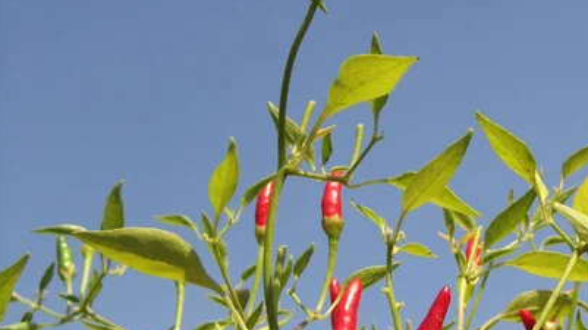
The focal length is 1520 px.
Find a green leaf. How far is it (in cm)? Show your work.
Position in the image: (151, 254)
Edges: (74, 233), (217, 285)
Span in pixels = √((217 − 74)² + (285 − 233)²) = 152 px
Real span ≈ 5.1 cm
Distance from the camera = focal length × real span ÷ span in pixels = 1520 × 5.1 ÷ 152 = 51.0 cm
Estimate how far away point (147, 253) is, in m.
0.509
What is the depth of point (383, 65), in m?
0.502
